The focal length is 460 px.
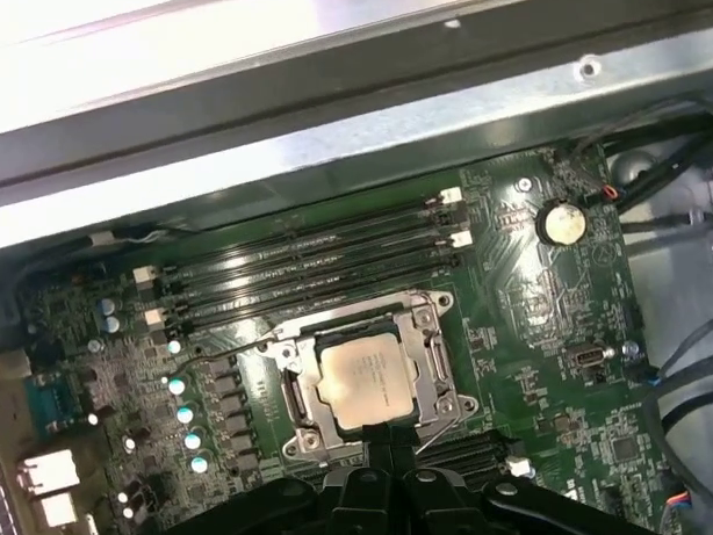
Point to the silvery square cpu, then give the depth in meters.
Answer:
(365, 384), 0.229 meters

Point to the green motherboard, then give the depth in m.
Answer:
[537, 297], 0.235 m

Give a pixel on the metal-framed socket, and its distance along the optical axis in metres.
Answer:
[296,384], 0.232 metres

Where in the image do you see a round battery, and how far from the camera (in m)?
(560,222), 0.226 m

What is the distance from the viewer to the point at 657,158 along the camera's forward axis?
244 mm

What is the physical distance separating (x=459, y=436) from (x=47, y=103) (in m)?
0.29

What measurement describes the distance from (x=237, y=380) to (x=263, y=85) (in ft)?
0.61

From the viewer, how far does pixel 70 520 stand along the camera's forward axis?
213 millimetres

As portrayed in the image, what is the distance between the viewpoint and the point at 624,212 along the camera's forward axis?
0.801ft

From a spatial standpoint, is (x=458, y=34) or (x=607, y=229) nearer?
(x=458, y=34)

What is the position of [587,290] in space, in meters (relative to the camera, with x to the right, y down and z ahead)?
(0.119, 0.012, 0.235)

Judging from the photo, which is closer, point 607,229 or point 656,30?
point 656,30

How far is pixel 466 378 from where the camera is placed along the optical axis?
238 mm

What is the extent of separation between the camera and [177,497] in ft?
0.79

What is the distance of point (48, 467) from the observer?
0.688ft

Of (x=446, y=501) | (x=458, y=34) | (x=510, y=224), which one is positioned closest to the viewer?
(x=458, y=34)

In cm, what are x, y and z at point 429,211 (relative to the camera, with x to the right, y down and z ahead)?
(3.6, -2.8, 22.9)

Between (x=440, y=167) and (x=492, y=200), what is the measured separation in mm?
32

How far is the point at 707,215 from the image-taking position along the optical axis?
243mm

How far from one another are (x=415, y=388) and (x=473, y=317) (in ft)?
0.15

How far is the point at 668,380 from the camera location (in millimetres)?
207
